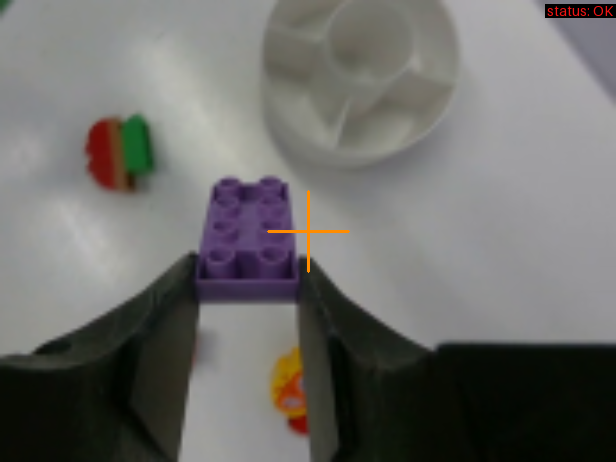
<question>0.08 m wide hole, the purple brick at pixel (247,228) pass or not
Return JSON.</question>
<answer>{"estimate": true}</answer>
